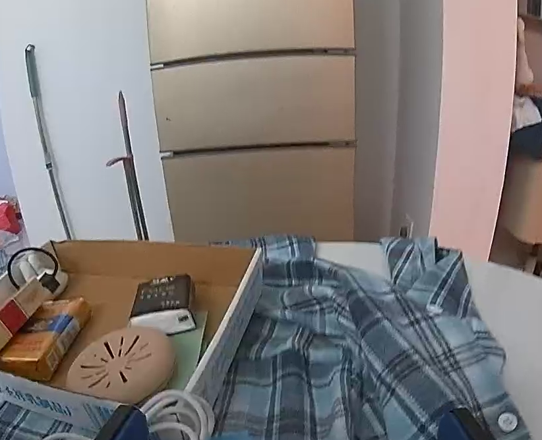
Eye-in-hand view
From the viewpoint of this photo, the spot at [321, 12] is 36.6 in away.
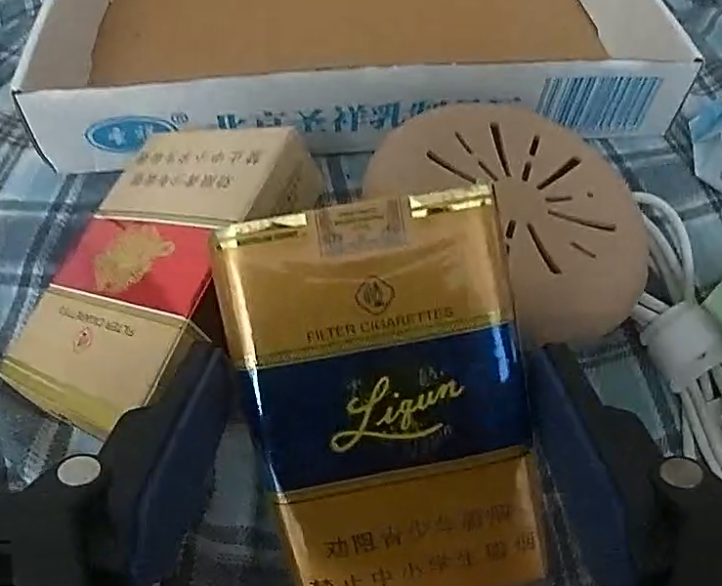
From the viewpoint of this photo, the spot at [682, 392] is 6.0 in away.
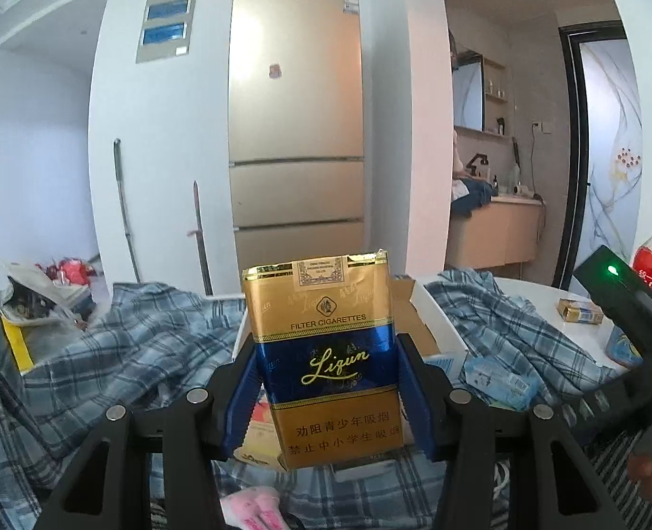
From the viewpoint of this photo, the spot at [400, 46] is 43.7 in away.
